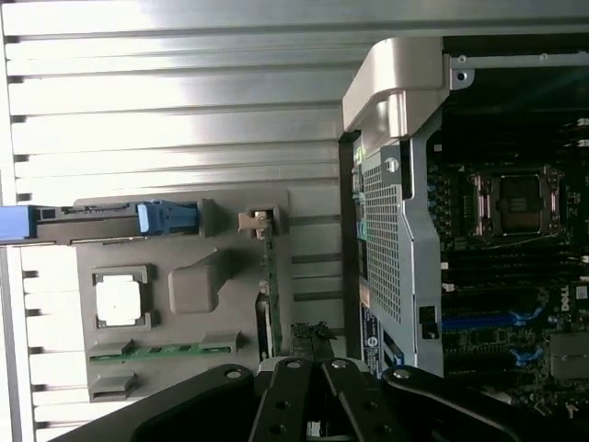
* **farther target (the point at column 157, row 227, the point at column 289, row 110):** The point at column 289, row 110.
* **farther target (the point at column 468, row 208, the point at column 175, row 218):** The point at column 468, row 208.
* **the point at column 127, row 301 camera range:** 354 millimetres.
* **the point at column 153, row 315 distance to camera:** 366 millimetres.
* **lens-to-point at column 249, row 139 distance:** 376 millimetres.
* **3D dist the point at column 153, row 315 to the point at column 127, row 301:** 29 millimetres.
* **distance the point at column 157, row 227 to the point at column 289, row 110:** 211 millimetres.
